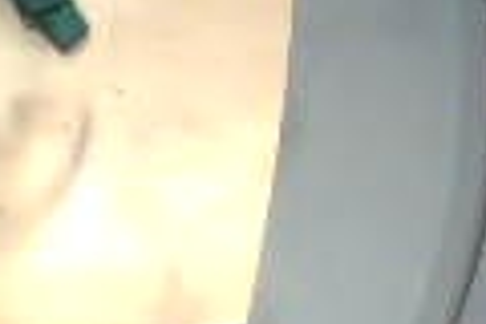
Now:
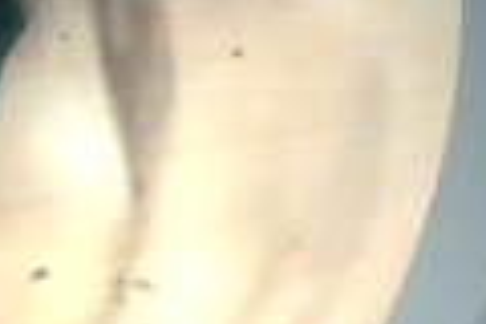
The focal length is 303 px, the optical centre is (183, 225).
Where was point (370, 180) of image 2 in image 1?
[211, 105]
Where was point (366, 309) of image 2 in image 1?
[229, 200]
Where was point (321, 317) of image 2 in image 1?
[191, 174]
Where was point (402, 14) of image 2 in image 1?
[228, 47]
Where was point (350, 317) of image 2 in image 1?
[215, 195]
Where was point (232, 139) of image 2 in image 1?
[151, 65]
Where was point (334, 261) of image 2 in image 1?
[194, 137]
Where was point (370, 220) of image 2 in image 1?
[215, 127]
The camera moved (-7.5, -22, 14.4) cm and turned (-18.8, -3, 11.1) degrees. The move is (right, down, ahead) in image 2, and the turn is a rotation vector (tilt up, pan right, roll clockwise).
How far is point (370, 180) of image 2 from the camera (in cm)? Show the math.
Match in image 1: (211, 105)
Lens distortion: too large to triangulate
Depth ≈ 12.4 cm
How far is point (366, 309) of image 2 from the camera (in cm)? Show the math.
Match in image 1: (229, 200)
Lens distortion: too large to triangulate
Depth ≈ 19.3 cm
